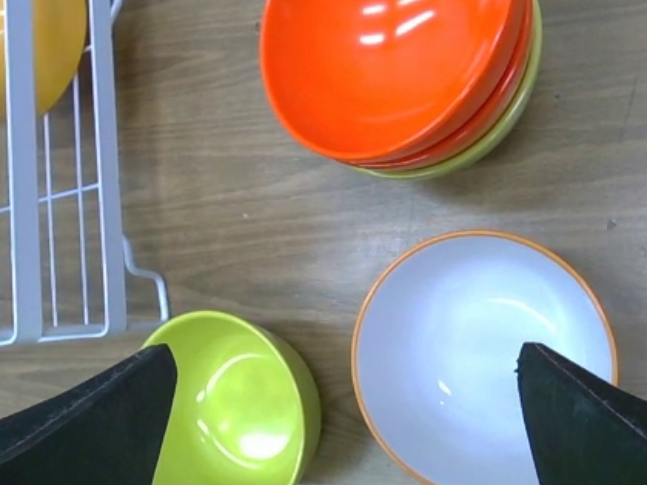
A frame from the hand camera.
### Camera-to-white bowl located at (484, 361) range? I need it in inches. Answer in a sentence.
From the viewpoint of this photo, the white bowl located at (484, 361) is 11 inches away.

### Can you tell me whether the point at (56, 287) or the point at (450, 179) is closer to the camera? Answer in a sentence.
Depth-wise, of the point at (56, 287) and the point at (450, 179), the nearer is the point at (450, 179).

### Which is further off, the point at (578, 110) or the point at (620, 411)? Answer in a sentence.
Of the two, the point at (578, 110) and the point at (620, 411), the farther is the point at (578, 110).

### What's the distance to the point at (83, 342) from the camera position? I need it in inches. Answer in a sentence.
The point at (83, 342) is at a depth of 17 inches.

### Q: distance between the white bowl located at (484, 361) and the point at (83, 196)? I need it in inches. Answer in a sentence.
The point at (83, 196) lies at a distance from the white bowl located at (484, 361) of about 12 inches.

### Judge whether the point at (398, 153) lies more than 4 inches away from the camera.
Yes

